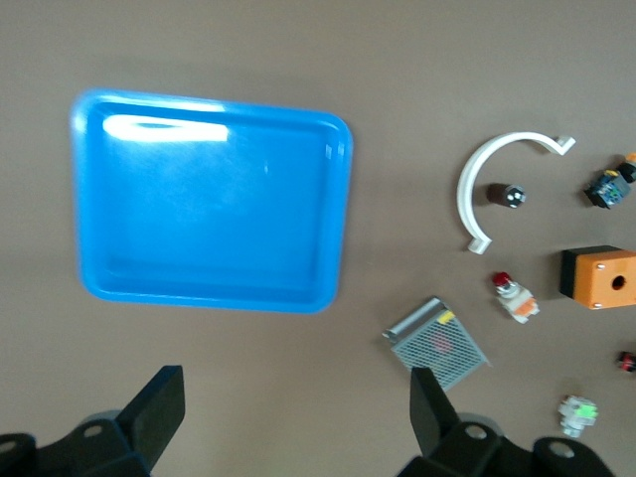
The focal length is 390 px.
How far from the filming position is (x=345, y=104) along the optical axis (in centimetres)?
50.0

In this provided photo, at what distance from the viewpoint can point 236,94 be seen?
48.6 centimetres

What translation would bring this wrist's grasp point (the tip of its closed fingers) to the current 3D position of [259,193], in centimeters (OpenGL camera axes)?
(-7.2, 12.9, -35.2)

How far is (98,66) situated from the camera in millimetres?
464

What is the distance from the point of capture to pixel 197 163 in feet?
1.641

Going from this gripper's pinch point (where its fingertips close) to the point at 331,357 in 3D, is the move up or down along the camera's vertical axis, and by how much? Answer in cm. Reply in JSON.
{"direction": "down", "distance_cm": 11.1}

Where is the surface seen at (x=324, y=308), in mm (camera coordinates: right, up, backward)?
(5, -91, -536)

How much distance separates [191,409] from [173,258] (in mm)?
240

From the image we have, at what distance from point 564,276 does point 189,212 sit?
55.4 cm

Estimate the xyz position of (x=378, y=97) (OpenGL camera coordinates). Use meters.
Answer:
(0.074, 0.189, -0.502)

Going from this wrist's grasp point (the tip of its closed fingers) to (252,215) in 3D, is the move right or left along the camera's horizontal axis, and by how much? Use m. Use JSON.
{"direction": "left", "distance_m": 0.082}

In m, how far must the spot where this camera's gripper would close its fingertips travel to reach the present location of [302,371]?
0.441

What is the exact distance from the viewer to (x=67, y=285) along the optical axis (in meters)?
0.523

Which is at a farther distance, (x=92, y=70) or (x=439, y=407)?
(x=92, y=70)

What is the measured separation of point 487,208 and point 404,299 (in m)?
0.177

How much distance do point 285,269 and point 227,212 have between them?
0.371ft

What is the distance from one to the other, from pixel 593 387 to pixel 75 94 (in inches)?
34.89

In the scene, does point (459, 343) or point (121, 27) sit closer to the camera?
point (121, 27)

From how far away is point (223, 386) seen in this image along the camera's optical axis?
0.579m

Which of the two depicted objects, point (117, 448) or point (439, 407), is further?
point (439, 407)

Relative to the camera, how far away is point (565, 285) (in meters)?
0.576

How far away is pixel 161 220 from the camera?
0.513 meters

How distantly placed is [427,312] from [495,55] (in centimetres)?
36.0

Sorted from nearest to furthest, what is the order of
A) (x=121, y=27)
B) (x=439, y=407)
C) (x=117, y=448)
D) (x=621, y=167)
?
1. (x=117, y=448)
2. (x=439, y=407)
3. (x=121, y=27)
4. (x=621, y=167)

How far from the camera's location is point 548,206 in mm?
557

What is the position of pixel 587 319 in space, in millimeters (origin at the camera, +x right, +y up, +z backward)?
(425, -122, -608)

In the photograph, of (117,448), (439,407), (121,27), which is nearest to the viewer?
(117,448)
